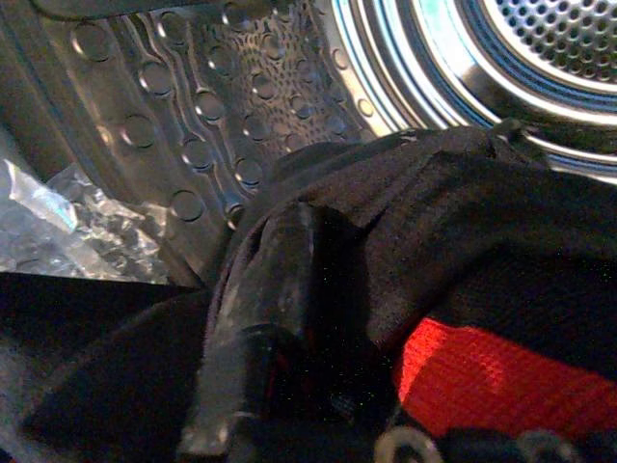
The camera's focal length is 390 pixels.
Quick sanity check: the washer drum at x=462, y=57 more than 20 cm out from the camera?
[1] Yes [2] No
1
What's the 3D distance the washer drum at x=462, y=57 to the spot at x=456, y=234?
[1] 45.1 cm [2] 470.2 cm [3] 98.6 cm [4] 215.3 cm
1
Give me the depth of the spot at x=456, y=234.
[1] 7.2 cm [2] 14.5 cm
1
Estimate how far from the lens the spot at x=387, y=160 is.
[1] 36.2 cm [2] 10.0 cm [3] 19.0 cm [4] 69.0 cm
2
Can you estimate how far the spot at x=85, y=101 is from the spot at x=423, y=309?
[1] 24.7 cm [2] 108.3 cm [3] 51.7 cm
1
How far away does the spot at x=298, y=255 sit from the point where this was shot?
[1] 3.3 cm [2] 7.2 cm
2
Report the depth value at the spot at x=423, y=309.
[1] 2.4 cm [2] 12.3 cm [3] 7.2 cm [4] 4.2 cm
3
Checking: how far is the spot at x=416, y=417 from the spot at x=298, y=255?
[1] 3.5 cm [2] 2.1 cm [3] 1.3 cm
1
